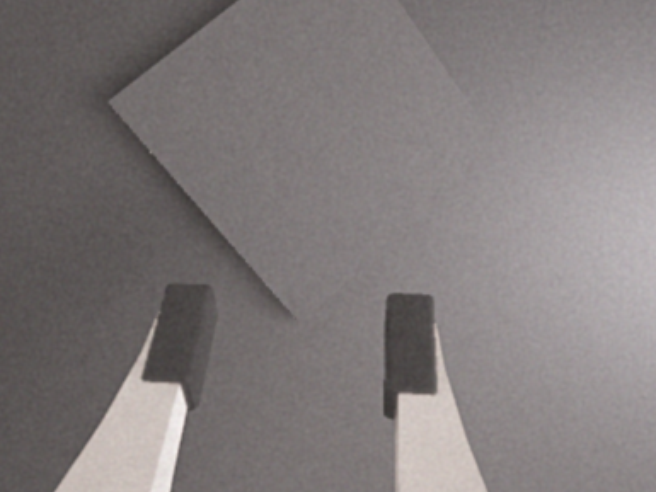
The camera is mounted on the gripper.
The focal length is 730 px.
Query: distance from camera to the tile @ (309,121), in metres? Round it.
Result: 0.16 m
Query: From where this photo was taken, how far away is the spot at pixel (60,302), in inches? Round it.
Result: 6 in
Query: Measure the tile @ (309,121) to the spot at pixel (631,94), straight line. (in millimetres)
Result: 90 mm
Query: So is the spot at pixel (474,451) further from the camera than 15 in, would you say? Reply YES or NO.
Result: NO
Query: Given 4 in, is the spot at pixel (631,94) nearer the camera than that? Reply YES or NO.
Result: NO
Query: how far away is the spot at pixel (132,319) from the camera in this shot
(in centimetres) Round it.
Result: 16 cm
